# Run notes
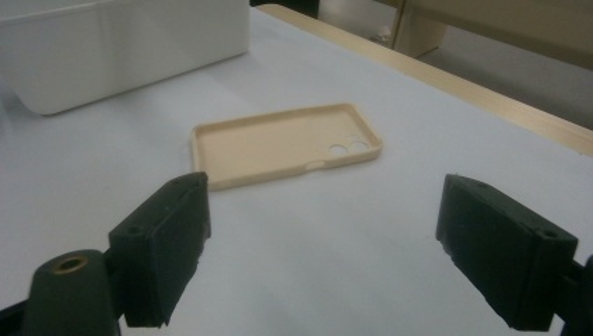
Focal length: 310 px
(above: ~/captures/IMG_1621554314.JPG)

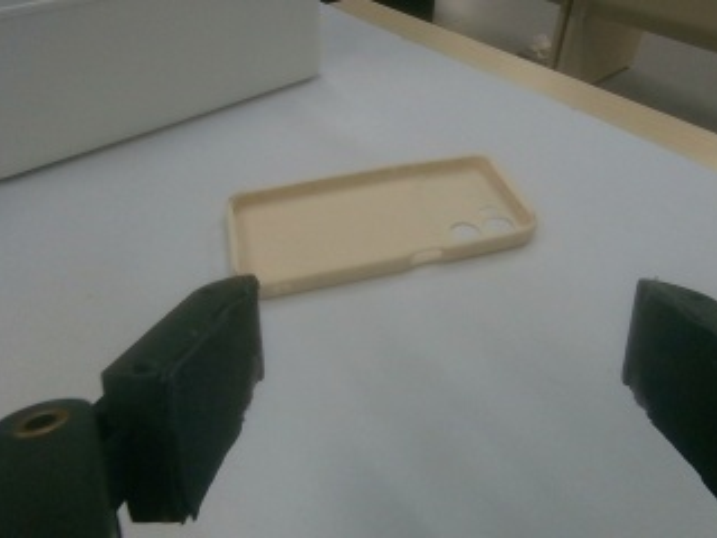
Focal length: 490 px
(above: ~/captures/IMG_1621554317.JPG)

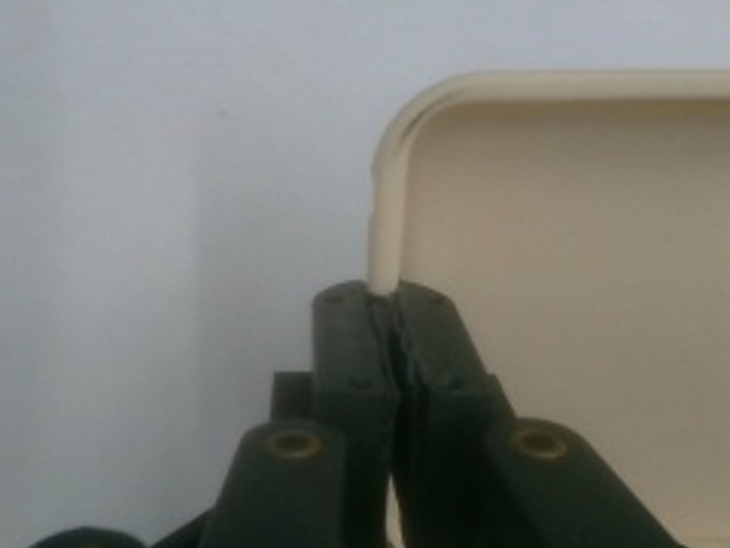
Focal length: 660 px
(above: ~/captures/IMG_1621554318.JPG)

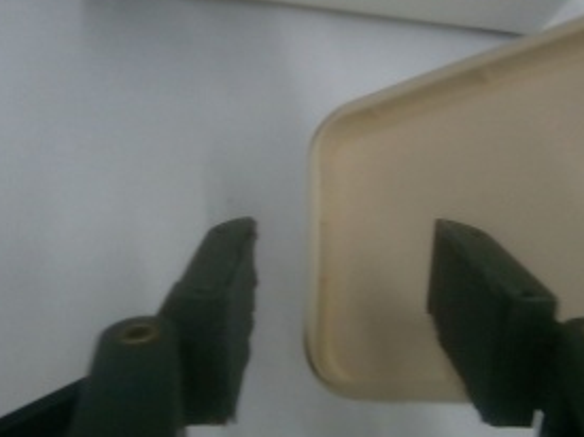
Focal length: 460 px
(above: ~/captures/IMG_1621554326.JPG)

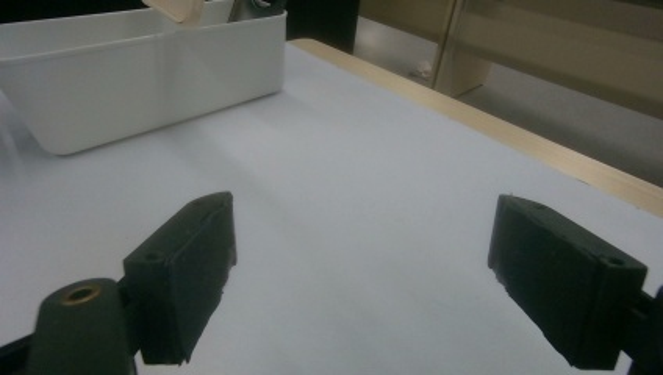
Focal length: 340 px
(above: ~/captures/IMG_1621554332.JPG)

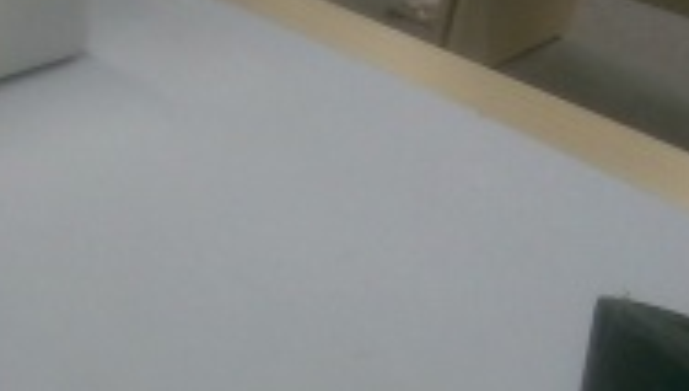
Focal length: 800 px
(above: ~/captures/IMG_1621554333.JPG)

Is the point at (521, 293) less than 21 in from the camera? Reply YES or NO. YES
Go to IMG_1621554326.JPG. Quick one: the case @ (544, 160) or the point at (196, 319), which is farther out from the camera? The case @ (544, 160)
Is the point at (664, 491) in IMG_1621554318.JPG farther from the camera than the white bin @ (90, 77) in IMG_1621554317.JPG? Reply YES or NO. NO
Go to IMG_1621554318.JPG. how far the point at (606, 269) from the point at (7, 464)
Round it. About 5 in
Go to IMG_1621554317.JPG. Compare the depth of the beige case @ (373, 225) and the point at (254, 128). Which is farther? The point at (254, 128)
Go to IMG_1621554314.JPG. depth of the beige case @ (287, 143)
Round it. About 11 in
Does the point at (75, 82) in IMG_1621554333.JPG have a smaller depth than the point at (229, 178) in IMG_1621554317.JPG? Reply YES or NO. NO
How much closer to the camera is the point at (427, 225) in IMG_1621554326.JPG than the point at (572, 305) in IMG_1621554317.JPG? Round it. 4 in
